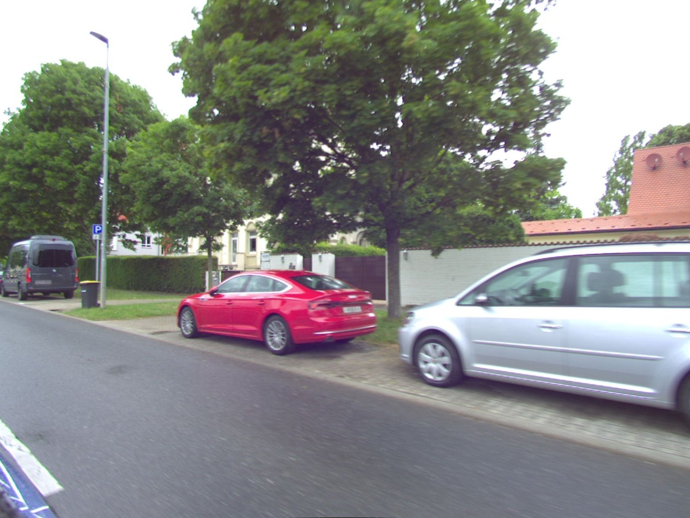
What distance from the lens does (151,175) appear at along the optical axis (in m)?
14.1

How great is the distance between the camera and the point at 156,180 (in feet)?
46.2

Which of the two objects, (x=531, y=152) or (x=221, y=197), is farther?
(x=221, y=197)

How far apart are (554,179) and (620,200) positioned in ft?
249

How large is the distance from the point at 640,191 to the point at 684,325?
2665 centimetres

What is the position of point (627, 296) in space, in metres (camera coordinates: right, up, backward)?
(2.58, -0.33, -3.93)

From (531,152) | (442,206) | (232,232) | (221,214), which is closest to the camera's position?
(531,152)

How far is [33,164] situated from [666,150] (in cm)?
3495

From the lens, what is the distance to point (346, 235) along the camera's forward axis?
11260 millimetres

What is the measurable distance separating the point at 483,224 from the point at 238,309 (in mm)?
5261

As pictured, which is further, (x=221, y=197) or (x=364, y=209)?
(x=221, y=197)

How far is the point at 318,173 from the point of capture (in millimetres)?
8394

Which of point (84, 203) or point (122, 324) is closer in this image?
point (122, 324)

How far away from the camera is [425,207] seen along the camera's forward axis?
9.91m

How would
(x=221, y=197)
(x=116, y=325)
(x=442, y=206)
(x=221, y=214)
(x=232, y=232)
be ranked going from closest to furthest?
(x=442, y=206), (x=116, y=325), (x=221, y=197), (x=221, y=214), (x=232, y=232)

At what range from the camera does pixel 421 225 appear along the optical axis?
31.8ft

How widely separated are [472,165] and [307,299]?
18.1 ft

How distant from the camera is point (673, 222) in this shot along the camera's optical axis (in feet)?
71.6

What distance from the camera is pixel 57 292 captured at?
1903 cm

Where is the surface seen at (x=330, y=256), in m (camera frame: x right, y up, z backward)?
(-0.61, 0.10, -18.10)

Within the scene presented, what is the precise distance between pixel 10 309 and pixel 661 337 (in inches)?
753

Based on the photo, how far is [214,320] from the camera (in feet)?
26.6

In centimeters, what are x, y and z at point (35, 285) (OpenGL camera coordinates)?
(-1295, -107, -1801)
